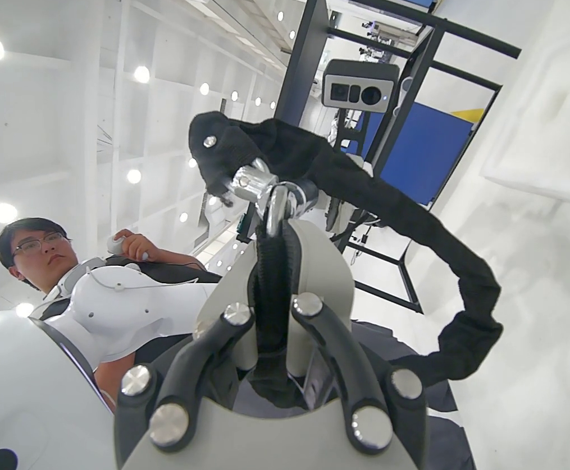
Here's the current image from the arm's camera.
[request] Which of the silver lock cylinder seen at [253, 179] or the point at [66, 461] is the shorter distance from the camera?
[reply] the silver lock cylinder seen at [253, 179]
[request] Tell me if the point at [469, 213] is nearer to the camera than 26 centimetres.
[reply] no
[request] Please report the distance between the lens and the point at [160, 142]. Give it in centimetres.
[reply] 473.6 centimetres
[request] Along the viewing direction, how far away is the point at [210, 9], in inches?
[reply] 167.7 inches
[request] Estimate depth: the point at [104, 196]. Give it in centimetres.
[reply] 407.0 centimetres
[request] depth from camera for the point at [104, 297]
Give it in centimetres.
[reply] 36.5 centimetres
